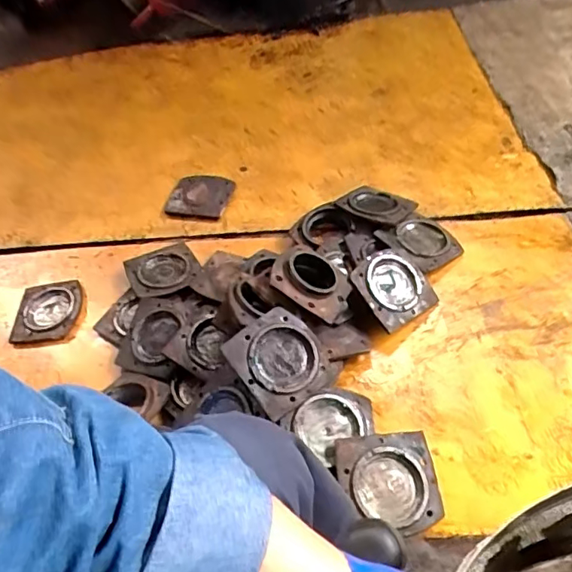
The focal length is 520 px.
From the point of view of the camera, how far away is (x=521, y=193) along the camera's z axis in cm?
133.6

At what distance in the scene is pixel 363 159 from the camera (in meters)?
1.78

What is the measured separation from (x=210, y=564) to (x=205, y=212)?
154.2 cm

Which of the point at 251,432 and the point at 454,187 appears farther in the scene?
the point at 454,187

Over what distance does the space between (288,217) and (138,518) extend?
1.38m

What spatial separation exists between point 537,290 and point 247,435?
3.015ft

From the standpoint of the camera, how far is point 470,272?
1.18 m

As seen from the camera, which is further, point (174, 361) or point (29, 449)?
point (174, 361)

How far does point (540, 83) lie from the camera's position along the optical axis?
1.72 m

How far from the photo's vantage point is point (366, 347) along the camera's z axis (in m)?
1.05

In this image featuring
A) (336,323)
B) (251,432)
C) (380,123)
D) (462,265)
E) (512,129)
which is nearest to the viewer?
(251,432)

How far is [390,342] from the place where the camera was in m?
1.06

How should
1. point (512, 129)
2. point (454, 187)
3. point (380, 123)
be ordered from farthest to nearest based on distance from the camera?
point (380, 123) > point (512, 129) > point (454, 187)

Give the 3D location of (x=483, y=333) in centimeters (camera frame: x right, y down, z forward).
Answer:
(40.0, 9.7, 104.5)

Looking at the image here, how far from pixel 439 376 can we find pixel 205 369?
45.8 centimetres

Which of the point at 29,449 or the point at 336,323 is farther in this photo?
the point at 336,323

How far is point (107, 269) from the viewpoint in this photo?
152.6cm

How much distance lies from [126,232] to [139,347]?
643mm

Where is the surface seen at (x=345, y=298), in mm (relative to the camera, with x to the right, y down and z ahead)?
(122, 26, 1065)

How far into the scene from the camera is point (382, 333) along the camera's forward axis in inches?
41.93

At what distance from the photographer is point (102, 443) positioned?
11.17 inches

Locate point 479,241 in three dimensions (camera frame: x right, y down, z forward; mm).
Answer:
(466, -108, 1242)

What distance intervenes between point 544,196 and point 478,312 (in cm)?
44.3
